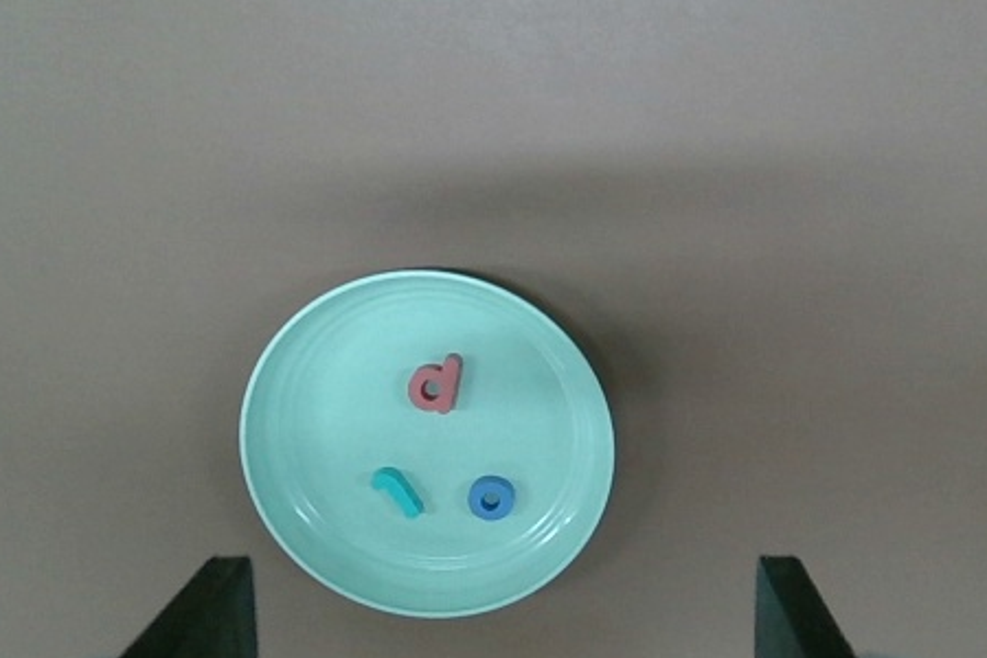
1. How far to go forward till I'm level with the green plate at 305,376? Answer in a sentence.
Counting only the direction the gripper points, the green plate at 305,376 is ahead of the jaw tips by 0.295 m.
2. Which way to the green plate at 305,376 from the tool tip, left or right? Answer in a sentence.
Relative to the gripper, the green plate at 305,376 is on the left.
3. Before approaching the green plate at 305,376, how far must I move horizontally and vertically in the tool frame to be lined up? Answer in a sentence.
To line the gripper up with the green plate at 305,376 in its own frame, it should move 0.129 m left and 0.031 m down.
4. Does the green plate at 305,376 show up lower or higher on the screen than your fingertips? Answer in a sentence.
The green plate at 305,376 is higher in the picture.
